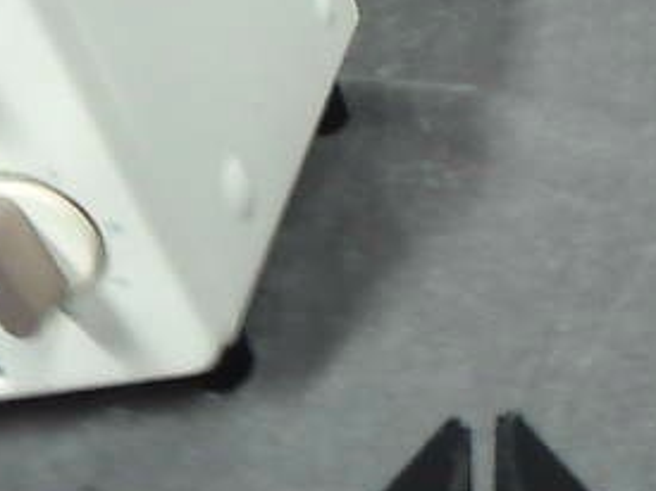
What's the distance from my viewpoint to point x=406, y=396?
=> about 11.9 in
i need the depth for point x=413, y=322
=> about 12.8 in
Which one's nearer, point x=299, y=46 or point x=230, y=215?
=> point x=230, y=215
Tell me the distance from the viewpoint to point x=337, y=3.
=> about 16.4 in
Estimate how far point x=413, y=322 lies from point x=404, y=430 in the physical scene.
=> about 1.7 in
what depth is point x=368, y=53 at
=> about 19.2 in
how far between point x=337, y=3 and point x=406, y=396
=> about 7.0 in
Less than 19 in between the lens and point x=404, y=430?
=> yes
